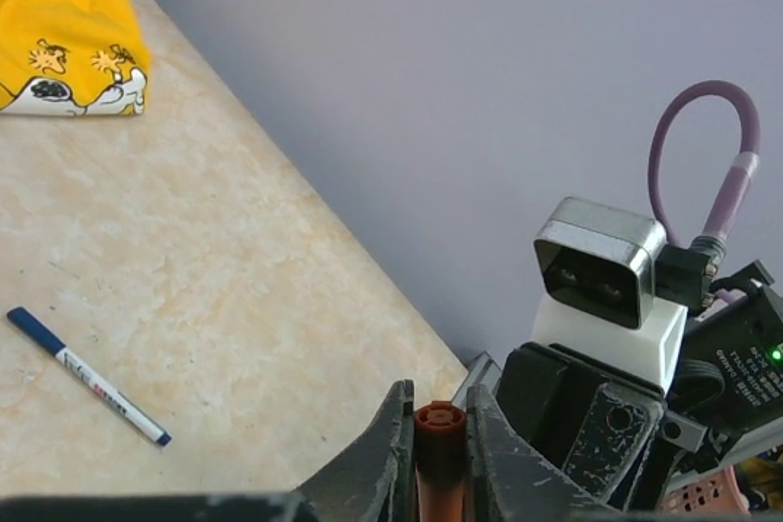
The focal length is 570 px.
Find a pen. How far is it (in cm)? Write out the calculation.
Location: (22, 320)
Endpoints: (12, 310), (167, 443)
Size in the image = √((167 − 12)² + (443 − 310)²) = 204 px
Physical size ≈ 14.1 cm
Distance from the camera = focal length × physical size / size in the image = 570 × 14.1 / 204 = 39.4 cm
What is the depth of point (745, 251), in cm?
66.3
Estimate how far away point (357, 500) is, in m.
0.076
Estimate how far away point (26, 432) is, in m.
0.369
